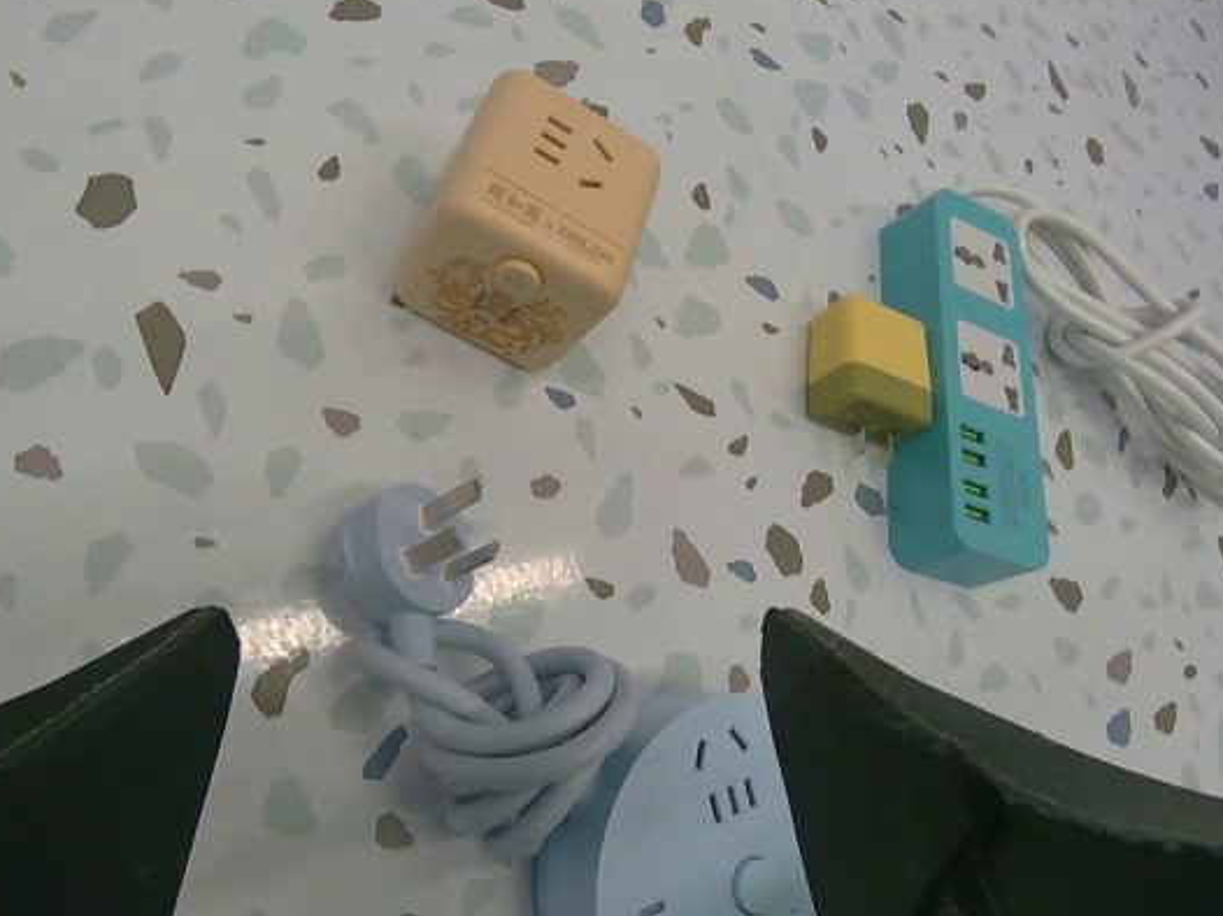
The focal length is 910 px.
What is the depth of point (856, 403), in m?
0.326
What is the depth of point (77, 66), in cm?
26.0
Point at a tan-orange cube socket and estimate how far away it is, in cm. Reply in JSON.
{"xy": [517, 261], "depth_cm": 24.4}
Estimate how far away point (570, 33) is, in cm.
35.0
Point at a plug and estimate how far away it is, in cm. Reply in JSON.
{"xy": [408, 561], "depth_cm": 23.2}
